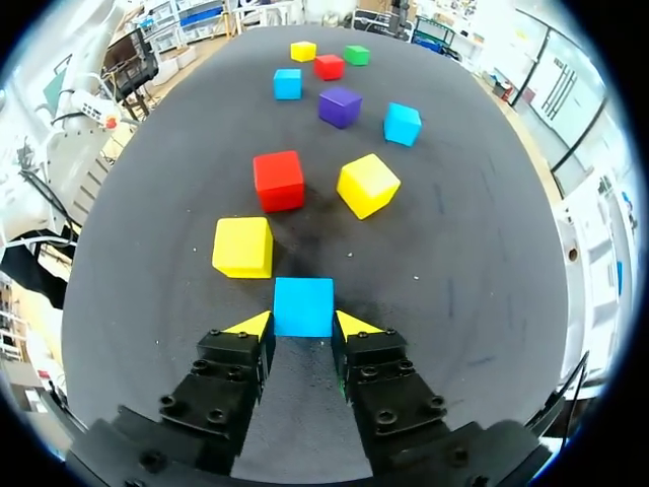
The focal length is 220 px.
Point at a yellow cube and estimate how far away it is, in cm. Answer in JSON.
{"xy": [368, 185], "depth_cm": 13.1}
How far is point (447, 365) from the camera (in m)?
0.11
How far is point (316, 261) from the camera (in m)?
0.14
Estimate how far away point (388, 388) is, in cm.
5.2
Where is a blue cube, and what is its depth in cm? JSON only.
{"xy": [302, 308], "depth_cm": 10.0}
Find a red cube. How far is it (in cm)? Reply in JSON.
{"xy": [278, 171], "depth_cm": 13.3}
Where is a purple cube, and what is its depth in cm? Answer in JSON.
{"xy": [339, 107], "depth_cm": 17.1}
